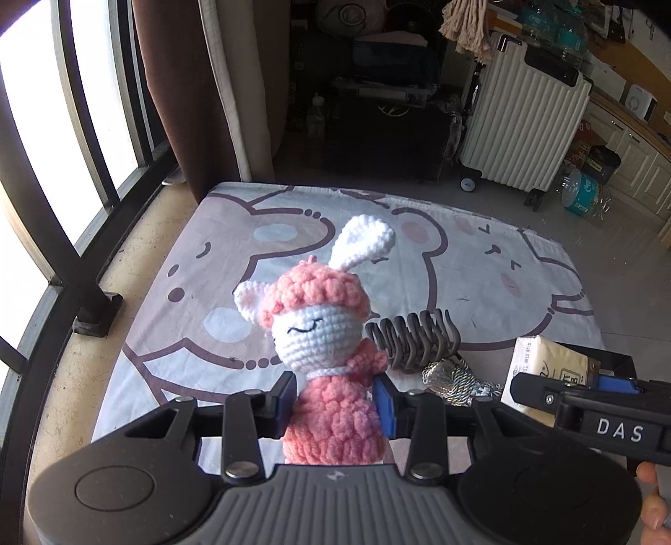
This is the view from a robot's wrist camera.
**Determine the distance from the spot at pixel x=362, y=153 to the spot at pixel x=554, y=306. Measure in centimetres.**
62.0 cm

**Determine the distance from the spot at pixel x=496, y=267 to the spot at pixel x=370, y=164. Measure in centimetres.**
50.9 cm

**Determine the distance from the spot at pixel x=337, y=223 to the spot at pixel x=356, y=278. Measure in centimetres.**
35.3 cm

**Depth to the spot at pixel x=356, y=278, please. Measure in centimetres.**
14.1 cm

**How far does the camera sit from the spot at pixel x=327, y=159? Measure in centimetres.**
80.3 cm

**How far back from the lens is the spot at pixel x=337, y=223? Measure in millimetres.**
475 mm

